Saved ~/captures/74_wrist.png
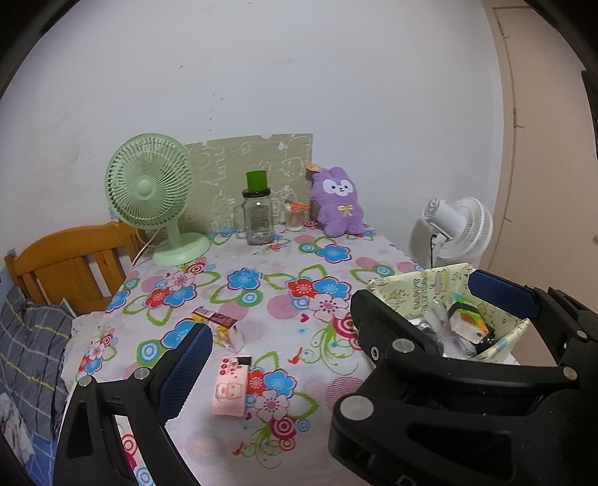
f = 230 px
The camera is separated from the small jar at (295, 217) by 65cm.
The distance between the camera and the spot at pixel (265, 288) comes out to 43cm.
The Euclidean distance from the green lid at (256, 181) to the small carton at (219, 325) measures 37cm.
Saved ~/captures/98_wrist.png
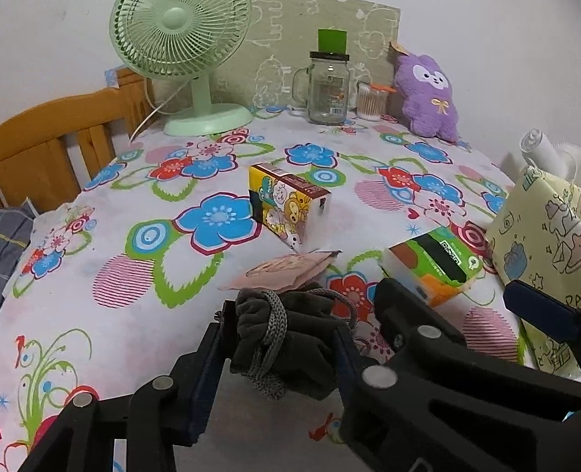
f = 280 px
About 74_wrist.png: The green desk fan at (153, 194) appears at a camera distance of 38cm.
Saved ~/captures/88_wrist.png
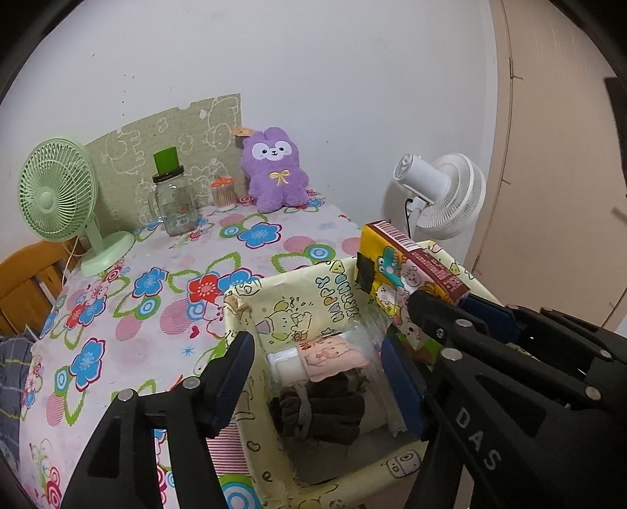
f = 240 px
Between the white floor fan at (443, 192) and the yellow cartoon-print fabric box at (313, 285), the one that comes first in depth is the yellow cartoon-print fabric box.
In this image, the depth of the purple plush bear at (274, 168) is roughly 48cm.
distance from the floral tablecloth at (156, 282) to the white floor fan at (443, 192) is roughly 72cm
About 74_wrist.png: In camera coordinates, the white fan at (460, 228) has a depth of 68cm.
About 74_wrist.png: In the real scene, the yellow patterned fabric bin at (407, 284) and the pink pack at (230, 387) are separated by 26cm, point to point.
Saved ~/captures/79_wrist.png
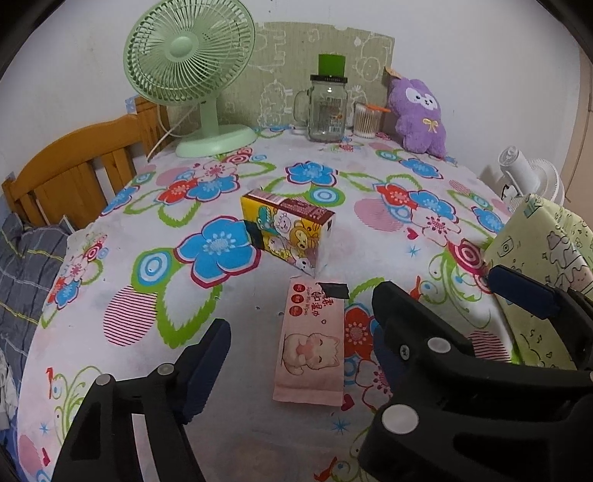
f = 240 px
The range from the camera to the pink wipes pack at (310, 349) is 13cm.
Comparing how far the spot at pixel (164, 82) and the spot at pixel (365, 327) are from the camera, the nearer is the spot at pixel (365, 327).
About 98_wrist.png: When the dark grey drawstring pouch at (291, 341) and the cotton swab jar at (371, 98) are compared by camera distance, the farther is the cotton swab jar.
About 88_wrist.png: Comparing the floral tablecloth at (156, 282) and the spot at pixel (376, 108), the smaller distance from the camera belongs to the floral tablecloth at (156, 282).
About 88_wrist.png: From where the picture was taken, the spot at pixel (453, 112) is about 65cm away.
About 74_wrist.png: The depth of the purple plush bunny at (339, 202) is 61cm.
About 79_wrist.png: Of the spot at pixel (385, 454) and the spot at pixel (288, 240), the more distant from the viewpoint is the spot at pixel (288, 240).
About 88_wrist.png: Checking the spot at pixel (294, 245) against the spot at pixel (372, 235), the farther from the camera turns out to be the spot at pixel (294, 245).
